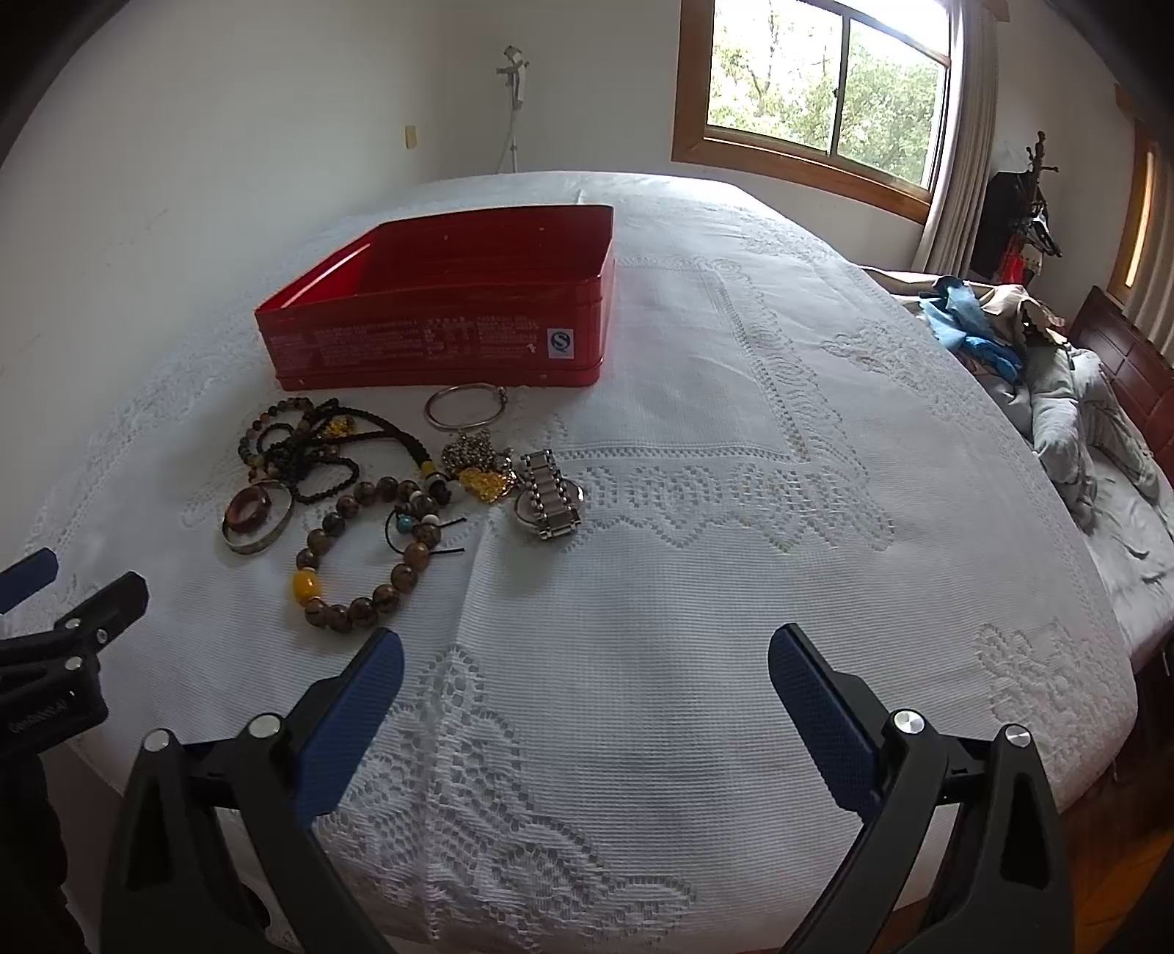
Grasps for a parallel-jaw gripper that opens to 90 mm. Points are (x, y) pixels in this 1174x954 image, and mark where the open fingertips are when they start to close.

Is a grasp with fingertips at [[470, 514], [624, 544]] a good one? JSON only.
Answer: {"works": true}

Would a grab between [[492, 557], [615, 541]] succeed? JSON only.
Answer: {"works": false, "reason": "slips"}

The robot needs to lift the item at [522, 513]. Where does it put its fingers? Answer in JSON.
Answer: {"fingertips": [[492, 520], [608, 509]]}

